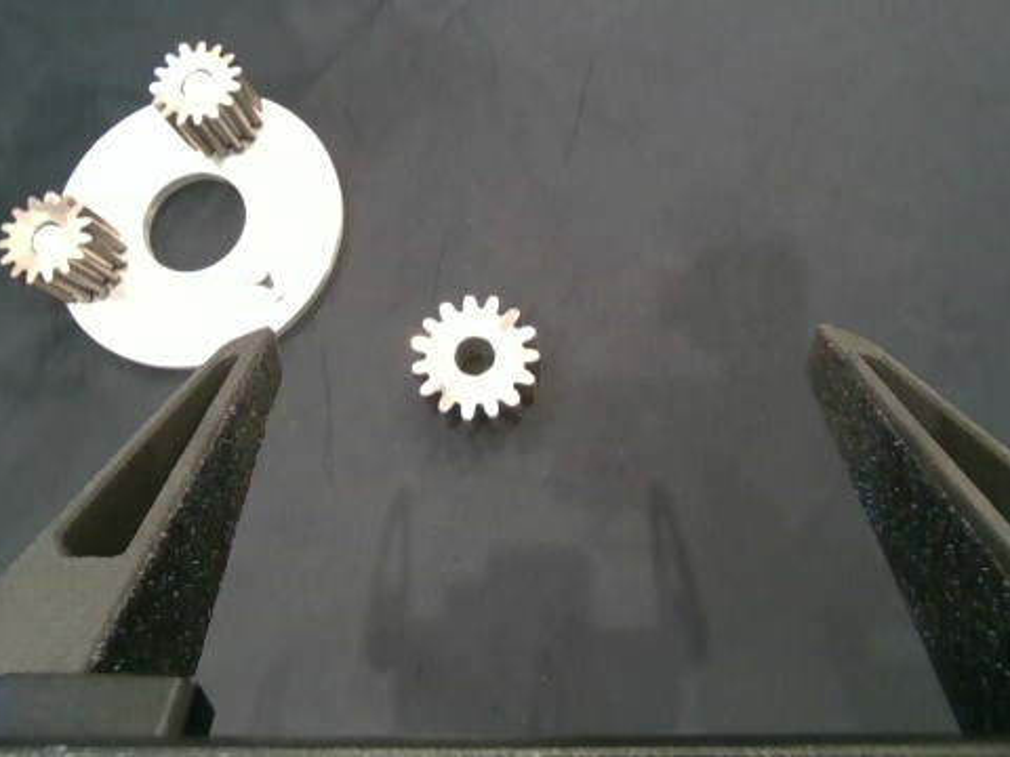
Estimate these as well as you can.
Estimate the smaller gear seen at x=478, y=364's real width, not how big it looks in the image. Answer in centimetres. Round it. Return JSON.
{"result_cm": 5}

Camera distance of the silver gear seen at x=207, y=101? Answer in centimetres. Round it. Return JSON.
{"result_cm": 30}

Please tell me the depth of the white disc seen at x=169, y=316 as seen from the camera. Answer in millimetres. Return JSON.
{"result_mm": 309}

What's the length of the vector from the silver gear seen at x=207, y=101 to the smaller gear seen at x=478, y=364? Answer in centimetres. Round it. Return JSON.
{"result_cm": 17}

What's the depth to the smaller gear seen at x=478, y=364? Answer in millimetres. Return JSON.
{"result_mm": 279}

